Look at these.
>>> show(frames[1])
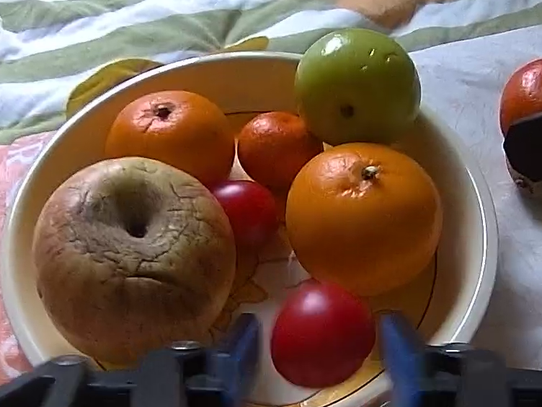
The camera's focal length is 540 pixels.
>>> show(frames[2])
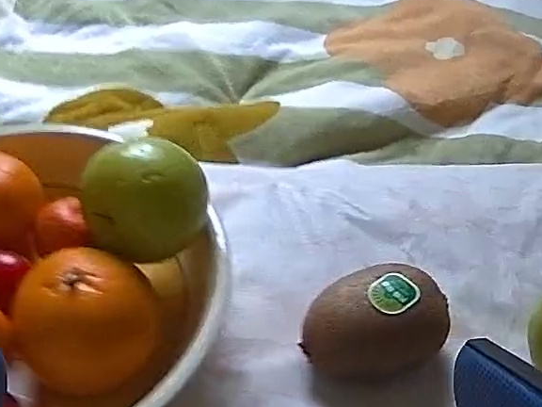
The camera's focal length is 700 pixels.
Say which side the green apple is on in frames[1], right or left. right
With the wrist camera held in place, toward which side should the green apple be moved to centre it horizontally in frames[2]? right
